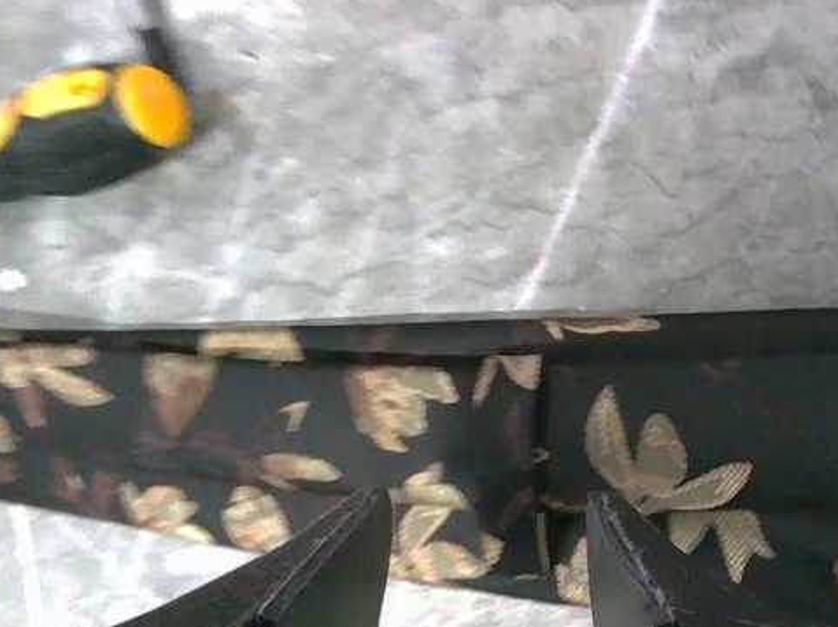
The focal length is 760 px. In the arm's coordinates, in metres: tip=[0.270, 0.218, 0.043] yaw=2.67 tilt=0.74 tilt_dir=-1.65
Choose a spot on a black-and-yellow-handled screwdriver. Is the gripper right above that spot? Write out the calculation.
Black-and-yellow-handled screwdriver: at (97, 121)
Going straight down, the gripper lands at: (533, 469)
Error right in the image ≈ -0.091 m
Error up in the image ≈ 0.078 m
Image right, in the arm's axes = (cos(yaw), sin(yaw)) = (cos(2.67), sin(2.67)) = (-0.891, 0.454)
Image up, in the arm's axes = (-sin(yaw), cos(yaw)) = (-0.454, -0.891)
Move = error right × image right + error up × image up = -0.091 × (-0.891, 0.454) + 0.078 × (-0.454, -0.891) = (0.046, -0.111) m
New position = tip + move = (0.270, 0.218) + (0.046, -0.111) = (0.316, 0.107) m
Distance to move = √(0.046² + (-0.111)²) = 0.120 m
Lined up (within 0.02 m)? 0.120 ≥ 0.02, so no
